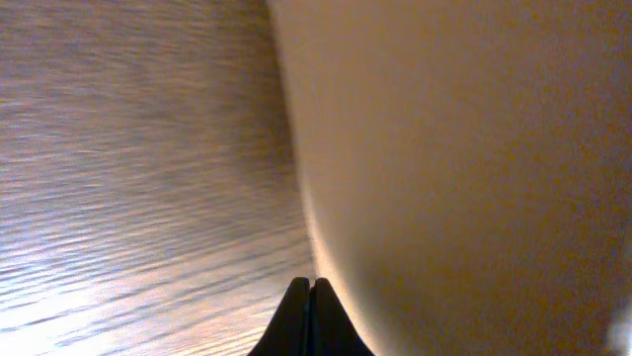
Operator: Which of point (x=213, y=16) and point (x=422, y=136) is the camera farther from?
Robot: point (x=422, y=136)
Operator: Who is nearer to the camera, point (x=486, y=109) or point (x=100, y=291)?
Robot: point (x=100, y=291)
Operator: From where this photo was taken, how far away is point (x=408, y=60), in cm?
Robot: around 11.9 cm
Operator: How far is it from point (x=245, y=189) over to point (x=408, y=178), in cm?
Robot: around 6.4 cm
Operator: Report the depth value at point (x=408, y=178). Use cm.
Robot: around 12.9 cm
